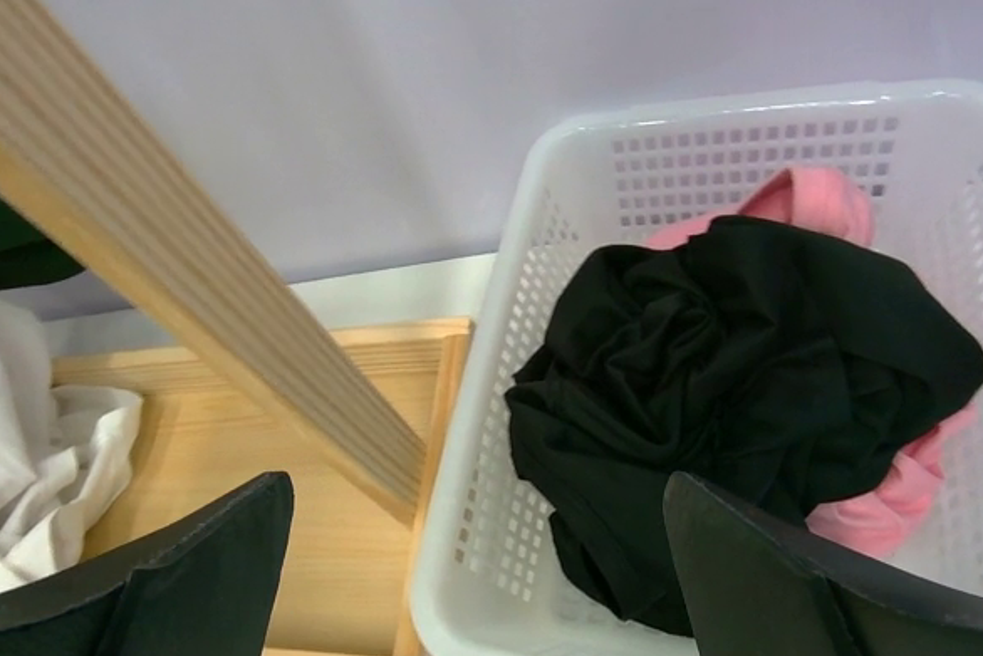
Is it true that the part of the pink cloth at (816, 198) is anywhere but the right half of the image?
no
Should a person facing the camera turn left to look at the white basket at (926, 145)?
yes
